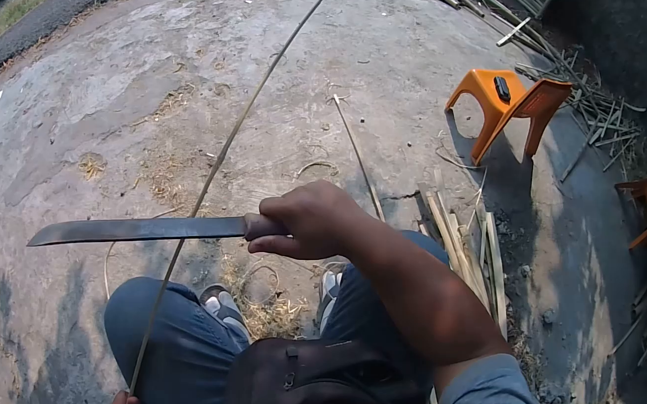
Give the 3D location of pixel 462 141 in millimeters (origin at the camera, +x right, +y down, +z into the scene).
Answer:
(522, -234, 1043)

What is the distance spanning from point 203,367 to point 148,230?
21.0cm

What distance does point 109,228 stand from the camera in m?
0.281

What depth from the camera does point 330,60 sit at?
1.167m

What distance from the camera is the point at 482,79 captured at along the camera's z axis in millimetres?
922

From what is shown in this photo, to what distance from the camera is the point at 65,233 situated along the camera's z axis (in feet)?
0.859

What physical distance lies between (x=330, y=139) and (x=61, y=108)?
1204 mm

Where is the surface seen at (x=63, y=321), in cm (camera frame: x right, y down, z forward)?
(-77.0, 34.5, 61.1)

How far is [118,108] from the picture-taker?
3.173ft

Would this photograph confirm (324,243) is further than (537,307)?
No

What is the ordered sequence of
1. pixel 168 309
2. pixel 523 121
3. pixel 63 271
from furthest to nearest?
pixel 523 121 > pixel 63 271 > pixel 168 309

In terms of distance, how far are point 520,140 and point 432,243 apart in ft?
3.139

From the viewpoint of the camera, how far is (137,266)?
2.411ft

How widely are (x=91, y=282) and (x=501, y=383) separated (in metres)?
0.985

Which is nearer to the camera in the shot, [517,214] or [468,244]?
[468,244]

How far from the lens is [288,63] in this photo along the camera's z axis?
113.1 cm

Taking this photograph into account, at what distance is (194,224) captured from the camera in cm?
32.4

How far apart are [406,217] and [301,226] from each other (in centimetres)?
62.8

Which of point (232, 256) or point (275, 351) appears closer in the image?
point (275, 351)

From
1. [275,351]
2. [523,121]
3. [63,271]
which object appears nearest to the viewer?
[275,351]

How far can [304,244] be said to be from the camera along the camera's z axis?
1.128 ft

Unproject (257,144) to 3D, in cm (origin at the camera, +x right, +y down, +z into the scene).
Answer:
(-20.8, -18.6, 95.4)

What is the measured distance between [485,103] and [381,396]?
0.971m
